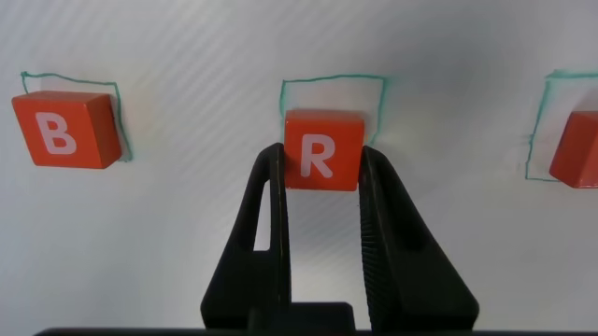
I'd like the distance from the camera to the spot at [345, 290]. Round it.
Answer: about 17 centimetres
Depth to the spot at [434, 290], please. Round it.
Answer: about 7 centimetres
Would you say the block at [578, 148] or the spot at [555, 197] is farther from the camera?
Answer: the spot at [555, 197]
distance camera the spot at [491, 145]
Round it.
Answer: about 13 centimetres
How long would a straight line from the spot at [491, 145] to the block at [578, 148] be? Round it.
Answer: about 3 centimetres
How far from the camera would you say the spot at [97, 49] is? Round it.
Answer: about 12 centimetres
